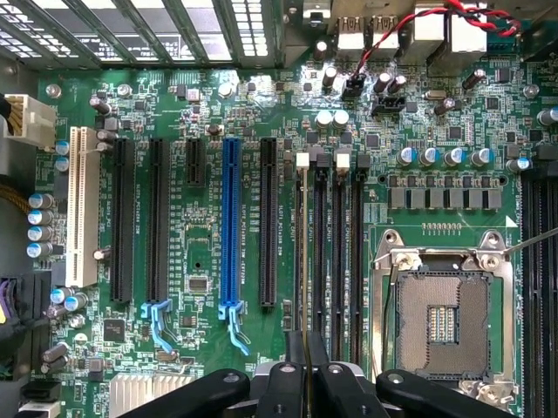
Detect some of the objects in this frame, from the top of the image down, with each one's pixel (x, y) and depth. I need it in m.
1. cylindrical capacitor: [330, 72]; 0.183 m
2. cylindrical capacitor: [477, 76]; 0.181 m
3. cylindrical capacitor: [383, 80]; 0.182 m
4. cylindrical capacitor: [398, 83]; 0.182 m
5. cylindrical capacitor: [448, 104]; 0.182 m
6. cylindrical capacitor: [102, 107]; 0.192 m
7. cylindrical capacitor: [547, 117]; 0.186 m
8. cylindrical capacitor: [341, 117]; 0.186 m
9. cylindrical capacitor: [429, 156]; 0.184 m
10. cylindrical capacitor: [454, 157]; 0.184 m
11. cylindrical capacitor: [404, 157]; 0.185 m
12. cylindrical capacitor: [480, 158]; 0.183 m
13. black expansion slot: [123, 190]; 0.189 m
14. cylindrical capacitor: [35, 217]; 0.188 m
15. black expansion slot: [158, 225]; 0.191 m
16. black expansion slot: [268, 232]; 0.190 m
17. white expansion slot: [82, 234]; 0.182 m
18. cylindrical capacitor: [75, 302]; 0.187 m
19. blue expansion slot: [230, 306]; 0.182 m
20. cylindrical capacitor: [60, 349]; 0.190 m

